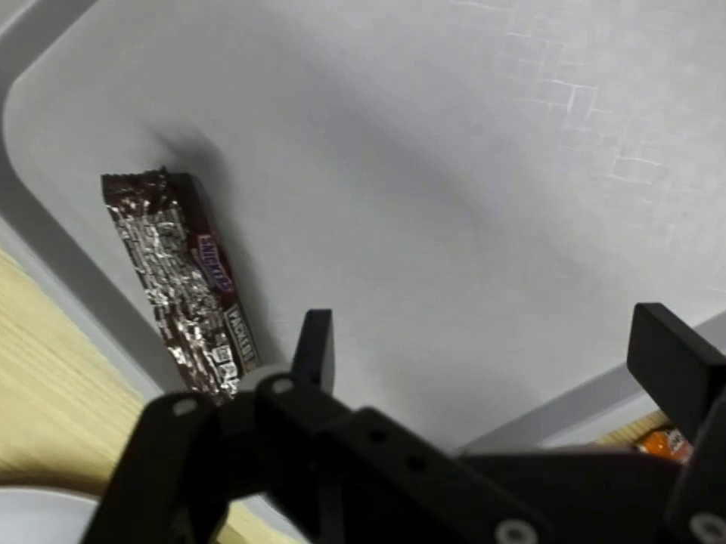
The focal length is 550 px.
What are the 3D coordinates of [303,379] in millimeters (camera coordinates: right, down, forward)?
(-12, 22, 114)

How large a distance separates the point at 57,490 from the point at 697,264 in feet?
1.151

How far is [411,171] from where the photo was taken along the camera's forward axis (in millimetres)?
242

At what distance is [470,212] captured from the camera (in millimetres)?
245

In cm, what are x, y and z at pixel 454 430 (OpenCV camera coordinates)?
(4.7, 8.2, 28.7)

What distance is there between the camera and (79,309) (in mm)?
266

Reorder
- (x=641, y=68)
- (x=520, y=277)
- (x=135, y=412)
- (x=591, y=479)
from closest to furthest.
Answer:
(x=591, y=479) → (x=641, y=68) → (x=520, y=277) → (x=135, y=412)

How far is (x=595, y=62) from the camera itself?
0.716 ft

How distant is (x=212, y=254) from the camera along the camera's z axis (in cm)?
25.2

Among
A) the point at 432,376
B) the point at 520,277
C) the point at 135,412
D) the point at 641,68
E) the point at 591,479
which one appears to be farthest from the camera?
the point at 135,412

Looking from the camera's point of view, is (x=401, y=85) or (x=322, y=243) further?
(x=322, y=243)

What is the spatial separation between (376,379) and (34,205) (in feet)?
0.602

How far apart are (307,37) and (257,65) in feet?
0.080

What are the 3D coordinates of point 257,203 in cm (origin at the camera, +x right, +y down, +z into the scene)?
(-4.8, -3.1, 25.5)

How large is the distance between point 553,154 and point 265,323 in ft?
0.513

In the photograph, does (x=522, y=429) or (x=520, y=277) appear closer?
(x=520, y=277)

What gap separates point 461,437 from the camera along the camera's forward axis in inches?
11.33

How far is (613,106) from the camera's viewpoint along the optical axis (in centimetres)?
22.3

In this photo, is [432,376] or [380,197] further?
[432,376]

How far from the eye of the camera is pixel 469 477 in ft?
0.256

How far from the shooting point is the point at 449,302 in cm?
26.2

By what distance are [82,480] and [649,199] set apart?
0.340 metres

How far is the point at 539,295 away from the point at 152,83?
0.197 metres
